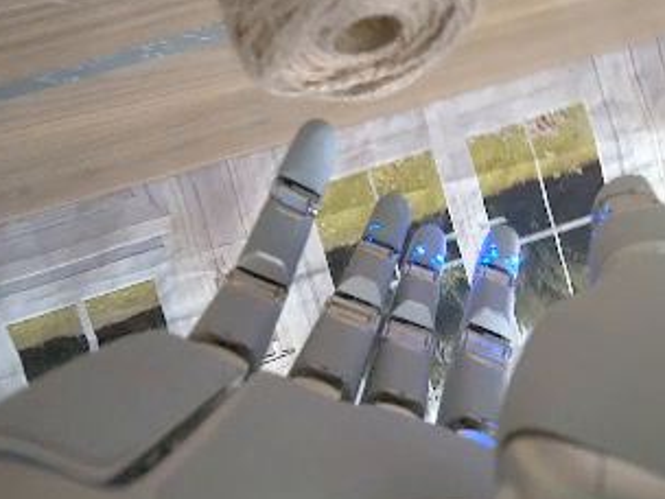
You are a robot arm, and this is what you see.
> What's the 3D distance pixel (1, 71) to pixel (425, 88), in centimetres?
33.9 centimetres.
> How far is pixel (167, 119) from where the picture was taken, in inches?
17.5 inches.
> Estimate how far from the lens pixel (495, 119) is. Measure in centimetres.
55.6 centimetres.
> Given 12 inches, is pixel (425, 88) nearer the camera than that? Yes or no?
No.
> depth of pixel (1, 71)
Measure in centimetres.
32.6 centimetres.
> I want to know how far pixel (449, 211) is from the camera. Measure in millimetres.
558 millimetres.
